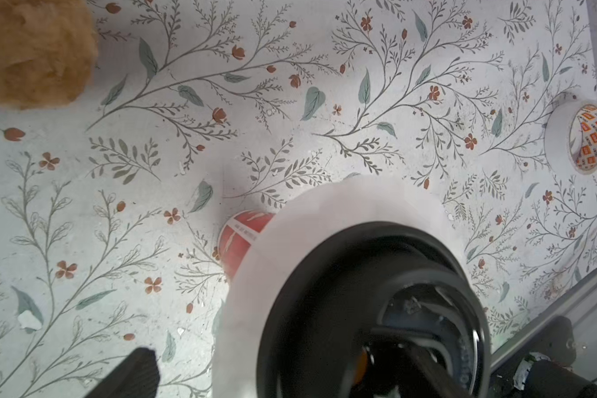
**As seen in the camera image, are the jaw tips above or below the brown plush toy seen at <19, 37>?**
The jaw tips appear below the brown plush toy seen at <19, 37> in the camera image.

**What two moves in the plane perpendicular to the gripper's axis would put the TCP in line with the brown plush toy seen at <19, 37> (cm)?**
Go 13.5 cm left and 8.6 cm up.

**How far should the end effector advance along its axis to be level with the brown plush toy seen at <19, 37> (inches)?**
4.2 in along the approach axis.

